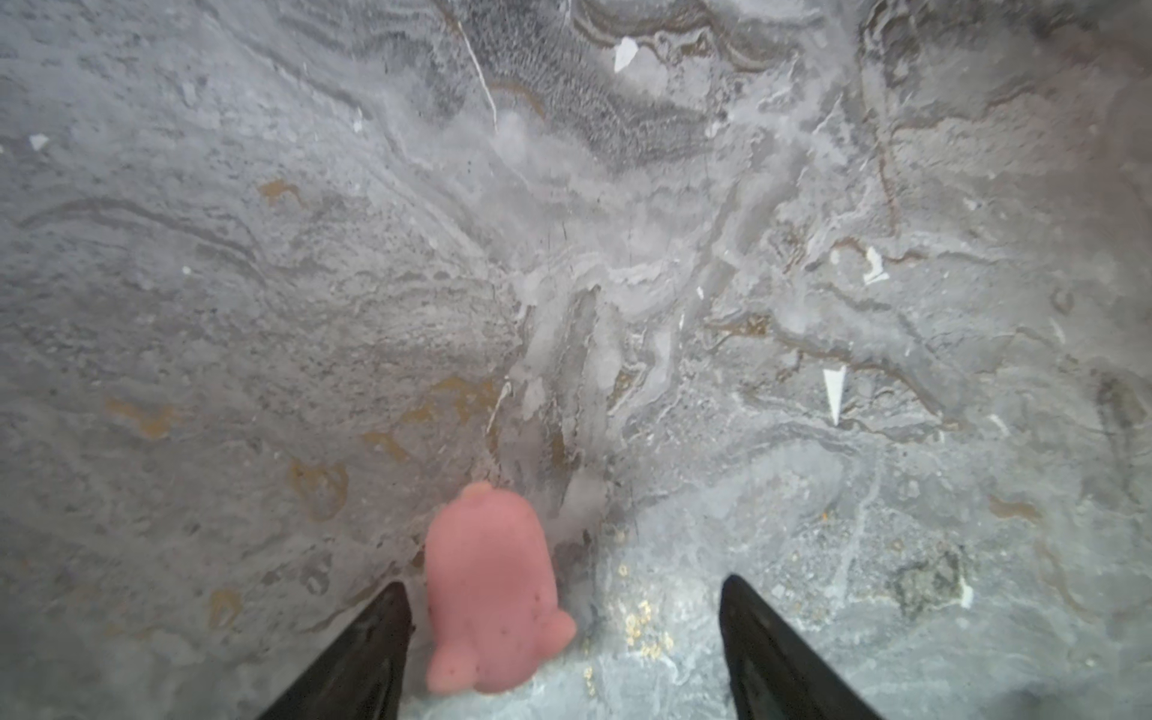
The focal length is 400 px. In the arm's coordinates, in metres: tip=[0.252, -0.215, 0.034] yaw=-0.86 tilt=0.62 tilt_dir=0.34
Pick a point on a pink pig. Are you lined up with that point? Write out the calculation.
Pink pig: pixel (501, 626)
Going straight down, the gripper lands at: (563, 592)
Error right in the picture ≈ -0.015 m
Error up in the picture ≈ -0.005 m
Picture right, in the arm's axes = (cos(yaw), sin(yaw)) = (cos(-0.86), sin(-0.86)) = (0.652, -0.758)
Picture up, in the arm's axes = (-sin(yaw), cos(yaw)) = (0.758, 0.652)
Move = error right · picture right + error up · picture up = -0.015 · (0.652, -0.758) + (-0.005) · (0.758, 0.652) = (-0.014, 0.008) m
Goal = tip + move = (0.252, -0.215) + (-0.014, 0.008) = (0.238, -0.207) m
Distance to move = √((-0.014)² + 0.008²) = 0.016 m
Lined up (within 0.02 m)? 0.016 < 0.02, so yes
